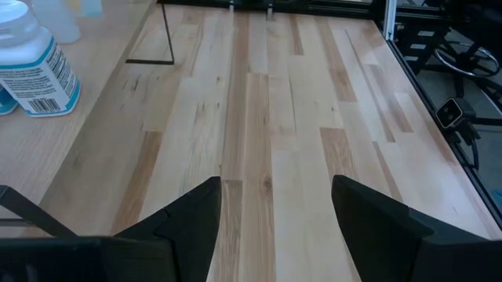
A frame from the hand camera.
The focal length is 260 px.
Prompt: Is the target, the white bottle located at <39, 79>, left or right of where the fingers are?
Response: left

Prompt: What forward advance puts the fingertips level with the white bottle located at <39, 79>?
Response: approx. 106 mm

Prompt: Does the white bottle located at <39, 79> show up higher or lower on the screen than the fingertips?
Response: higher

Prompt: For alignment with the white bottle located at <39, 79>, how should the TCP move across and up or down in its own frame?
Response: 179 mm left, then 35 mm up

